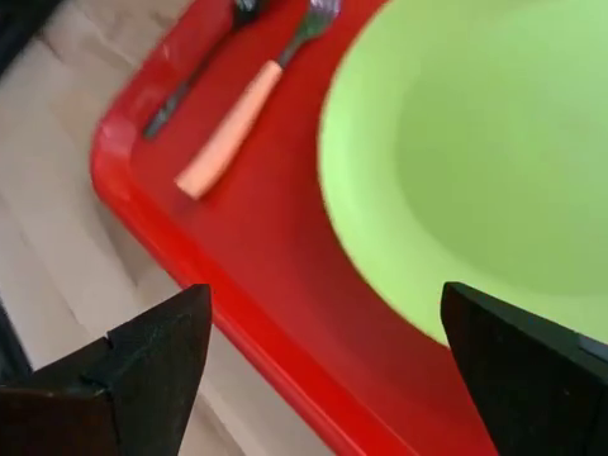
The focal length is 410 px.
> So which is further, the plate at (537, 139) or the spoon at (170, 107)?
The spoon
> Give me the direct distance from the spoon at (170, 107) to the plate at (537, 139). In cm, please.
Around 26.3 centimetres
> From the viewpoint of this shot, is the spot at pixel (41, 82) under 100 centimetres away? Reply YES or NO.
YES
> Report the point-to-point distance between the spot at pixel (155, 204) and the spot at pixel (41, 82). In cm, please.
Around 24.7 centimetres
> How far does the spot at pixel (352, 96) lie from the point of view of this shot in cm?
Around 25.8 centimetres
